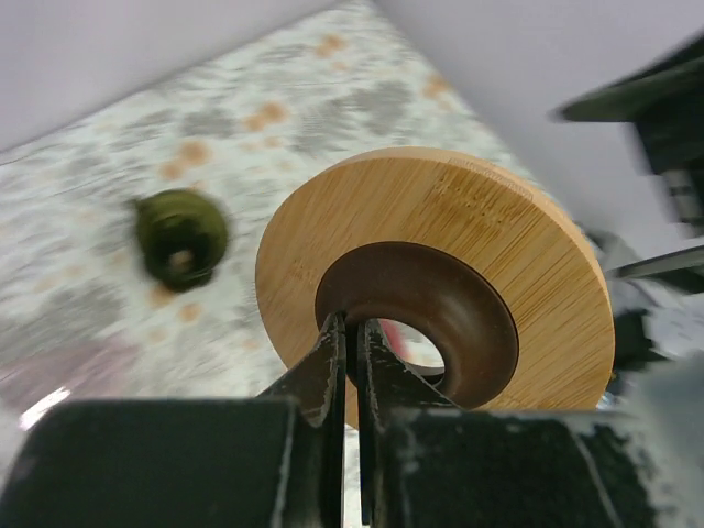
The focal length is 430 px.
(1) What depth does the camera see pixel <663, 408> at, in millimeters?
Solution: 772
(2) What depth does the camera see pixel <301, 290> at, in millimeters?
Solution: 148
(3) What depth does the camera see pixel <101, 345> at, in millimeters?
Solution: 474
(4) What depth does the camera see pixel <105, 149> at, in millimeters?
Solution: 550
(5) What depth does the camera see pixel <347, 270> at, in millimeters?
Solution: 136
